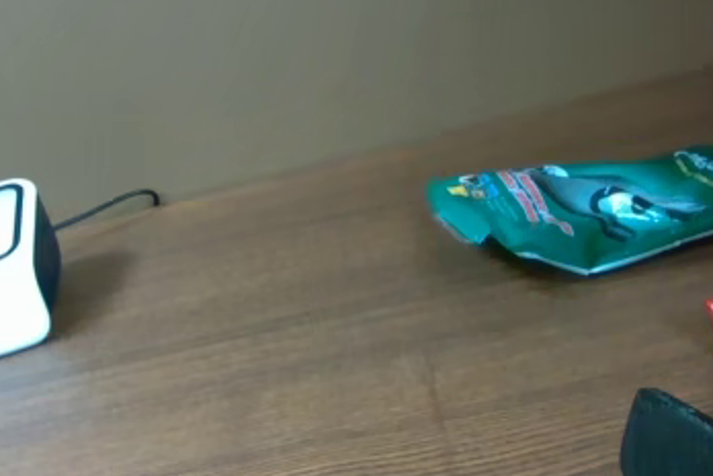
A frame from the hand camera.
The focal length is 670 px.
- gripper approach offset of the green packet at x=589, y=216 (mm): 303
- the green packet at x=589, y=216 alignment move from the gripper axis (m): 0.180 right / 0.128 down
